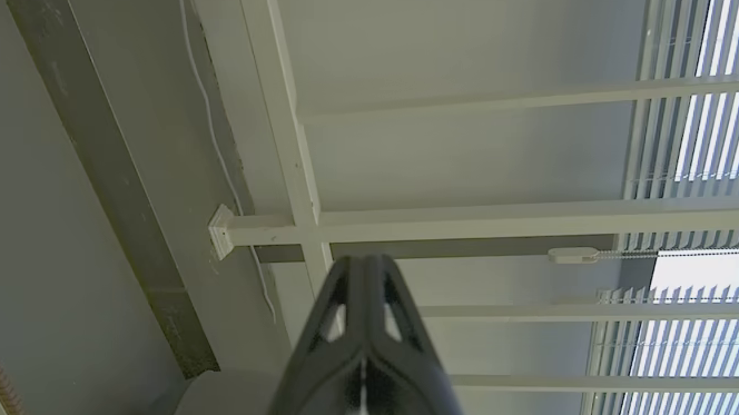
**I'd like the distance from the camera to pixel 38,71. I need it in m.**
0.638 m

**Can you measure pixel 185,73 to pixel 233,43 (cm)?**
13.4 cm

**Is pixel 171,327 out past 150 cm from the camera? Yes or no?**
no

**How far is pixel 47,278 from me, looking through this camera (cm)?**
62.8 cm

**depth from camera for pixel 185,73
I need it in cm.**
85.6 cm

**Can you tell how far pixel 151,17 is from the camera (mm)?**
772 mm

